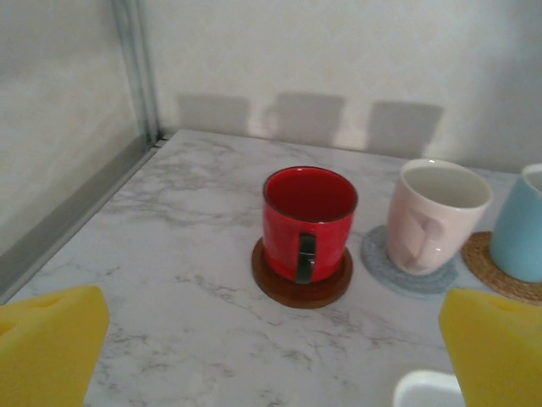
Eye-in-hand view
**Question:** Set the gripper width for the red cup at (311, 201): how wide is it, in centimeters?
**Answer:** 7.9 centimeters.

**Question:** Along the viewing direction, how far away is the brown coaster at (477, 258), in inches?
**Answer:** 14.7 inches.

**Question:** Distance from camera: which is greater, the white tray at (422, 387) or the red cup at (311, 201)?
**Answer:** The red cup.

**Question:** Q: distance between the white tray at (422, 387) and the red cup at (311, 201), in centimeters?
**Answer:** 19.3 centimeters.

